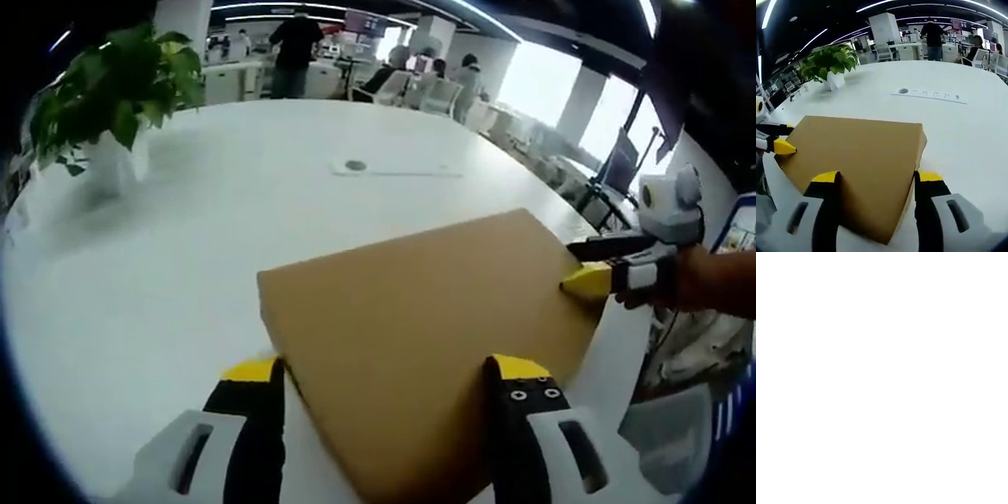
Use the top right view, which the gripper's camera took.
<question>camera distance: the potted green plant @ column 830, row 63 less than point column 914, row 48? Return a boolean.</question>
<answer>true</answer>
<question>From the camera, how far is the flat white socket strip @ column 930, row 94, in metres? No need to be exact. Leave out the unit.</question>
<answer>0.37</answer>
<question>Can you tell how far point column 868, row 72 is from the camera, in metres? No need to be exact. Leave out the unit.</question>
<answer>0.74</answer>
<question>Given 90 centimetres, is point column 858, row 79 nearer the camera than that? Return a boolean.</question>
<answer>true</answer>
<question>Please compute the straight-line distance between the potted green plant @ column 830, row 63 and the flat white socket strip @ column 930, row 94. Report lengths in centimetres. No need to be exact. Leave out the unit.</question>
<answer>52</answer>
